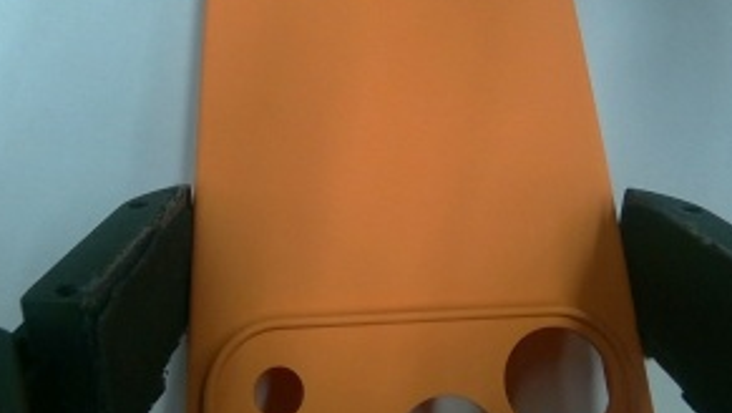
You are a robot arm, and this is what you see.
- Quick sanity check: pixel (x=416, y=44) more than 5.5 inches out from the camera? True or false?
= false
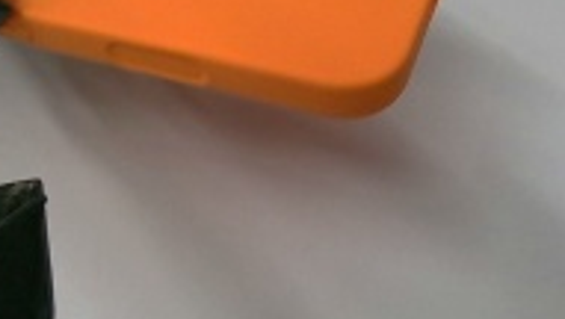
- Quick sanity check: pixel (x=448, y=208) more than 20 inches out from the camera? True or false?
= false
